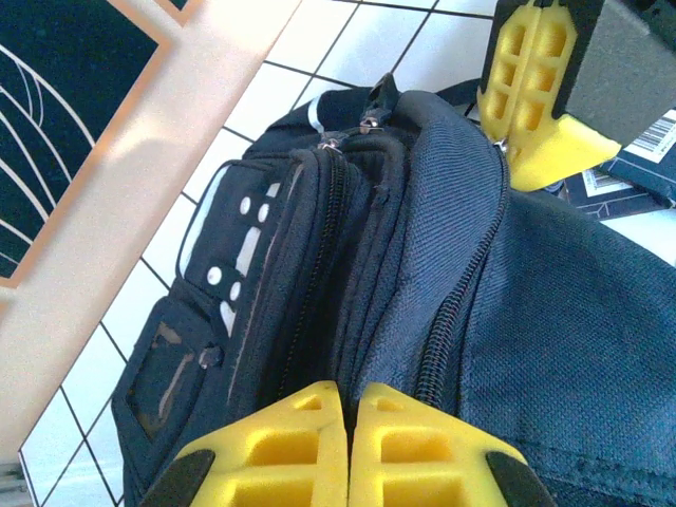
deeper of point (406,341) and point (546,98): point (546,98)
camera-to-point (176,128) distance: 50.7 centimeters
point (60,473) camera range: 48.8 centimeters
